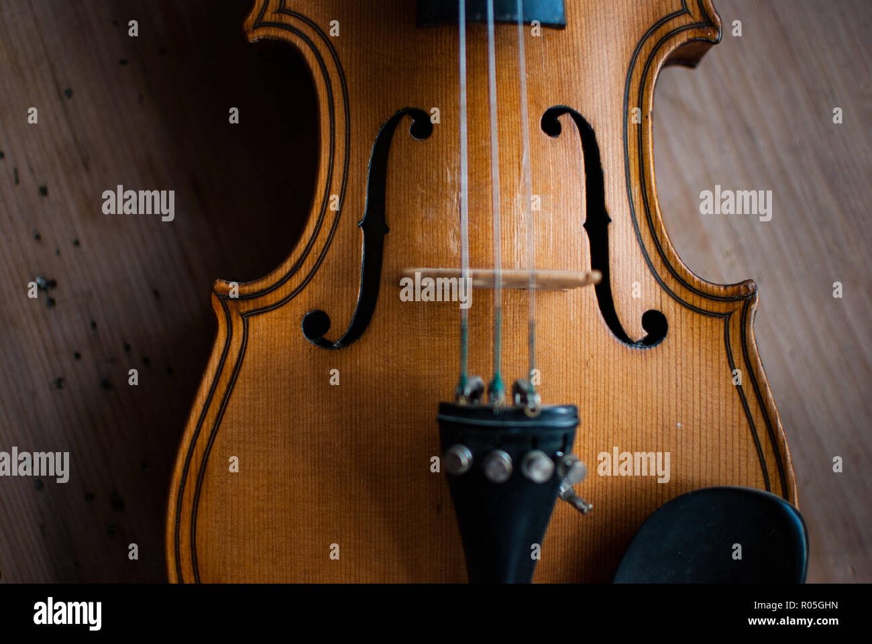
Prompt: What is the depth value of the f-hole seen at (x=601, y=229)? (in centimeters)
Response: 26.4 centimeters

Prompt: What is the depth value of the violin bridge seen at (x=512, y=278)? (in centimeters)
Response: 24.0 centimeters

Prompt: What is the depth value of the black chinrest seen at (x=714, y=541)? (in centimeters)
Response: 25.2 centimeters

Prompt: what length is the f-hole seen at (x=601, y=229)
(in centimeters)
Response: 7.6 centimeters

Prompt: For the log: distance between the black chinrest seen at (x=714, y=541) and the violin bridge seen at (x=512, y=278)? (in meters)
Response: 0.097 meters

